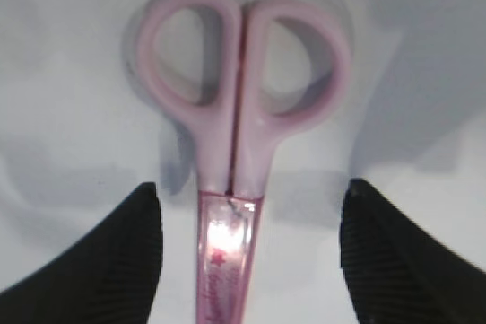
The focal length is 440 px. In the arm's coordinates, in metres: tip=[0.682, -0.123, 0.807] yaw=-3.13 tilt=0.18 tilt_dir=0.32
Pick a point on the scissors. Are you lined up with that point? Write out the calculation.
Scissors: pixel (232, 140)
Going straight down, the gripper lands at: (248, 193)
Offset right in the image ≈ -0.004 m
Offset up in the image ≈ 0.019 m
Image right, in the arm's axes = (cos(yaw), sin(yaw)) = (cos(-3.13), sin(-3.13)) = (-1.000, -0.012)
Image up, in the arm's axes = (-sin(yaw), cos(yaw)) = (0.012, -1.000)
Move = offset right · image right + offset up · image up = -0.004 · (-1.000, -0.012) + 0.019 · (0.012, -1.000) = (0.004, -0.019) m
Target = tip + move = (0.682, -0.123) + (0.004, -0.019) = (0.686, -0.142) m
Length of the move = √(0.004² + (-0.019)²) = 0.019 m
Lined up (within 0.02 m)? 0.019 < 0.02, so yes
